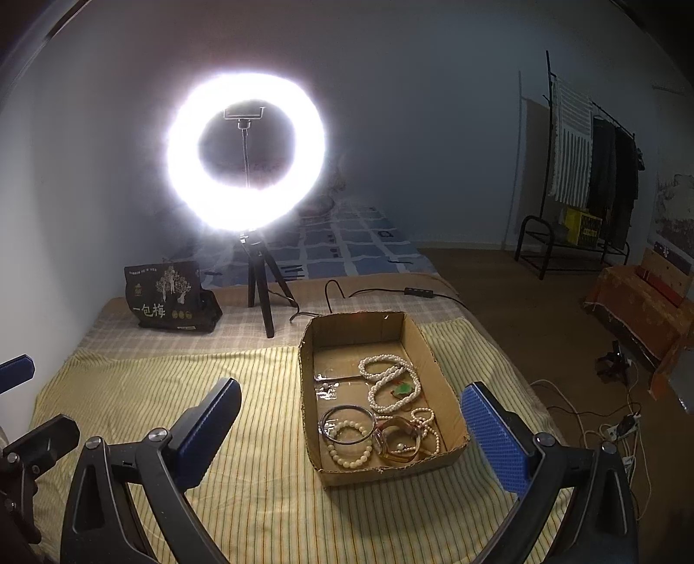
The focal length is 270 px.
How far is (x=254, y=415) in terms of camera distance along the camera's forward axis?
13.29 inches

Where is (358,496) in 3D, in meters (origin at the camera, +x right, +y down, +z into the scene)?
(0.010, 0.218, 0.243)

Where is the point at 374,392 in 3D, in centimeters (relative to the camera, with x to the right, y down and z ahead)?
(3.6, 13.0, 36.7)

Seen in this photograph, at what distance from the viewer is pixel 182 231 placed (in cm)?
106.7

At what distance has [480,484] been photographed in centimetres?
23.7

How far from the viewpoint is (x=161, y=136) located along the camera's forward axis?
749 millimetres

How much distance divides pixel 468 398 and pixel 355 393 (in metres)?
0.294

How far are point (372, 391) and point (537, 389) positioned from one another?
2.470 feet

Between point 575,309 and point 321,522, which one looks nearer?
point 321,522

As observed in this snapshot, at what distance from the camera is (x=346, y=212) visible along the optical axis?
1.474m

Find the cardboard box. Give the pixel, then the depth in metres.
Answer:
(438, 373), 0.335 metres

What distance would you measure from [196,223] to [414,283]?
1081mm

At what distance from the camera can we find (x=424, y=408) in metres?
0.343

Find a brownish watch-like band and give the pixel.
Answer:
(401, 441)

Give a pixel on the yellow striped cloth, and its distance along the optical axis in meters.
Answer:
(173, 391), 0.357 meters

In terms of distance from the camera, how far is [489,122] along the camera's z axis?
142.9cm

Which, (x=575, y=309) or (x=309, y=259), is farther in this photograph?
(x=575, y=309)

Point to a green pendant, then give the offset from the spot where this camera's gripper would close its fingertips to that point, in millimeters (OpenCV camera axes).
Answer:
[402,389], offset (77, 92, 243)

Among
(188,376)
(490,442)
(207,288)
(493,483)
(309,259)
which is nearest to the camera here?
(490,442)

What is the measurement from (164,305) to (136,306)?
0.309ft

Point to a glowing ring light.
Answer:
(245, 151)

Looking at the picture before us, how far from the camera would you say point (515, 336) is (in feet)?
3.334

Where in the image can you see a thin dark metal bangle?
(347, 423)
